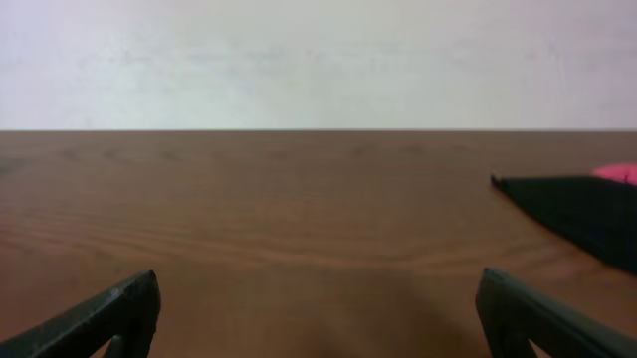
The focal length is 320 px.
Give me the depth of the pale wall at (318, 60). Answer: In camera coordinates, the pale wall at (318, 60) has a depth of 557 millimetres.
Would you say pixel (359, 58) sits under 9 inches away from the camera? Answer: no
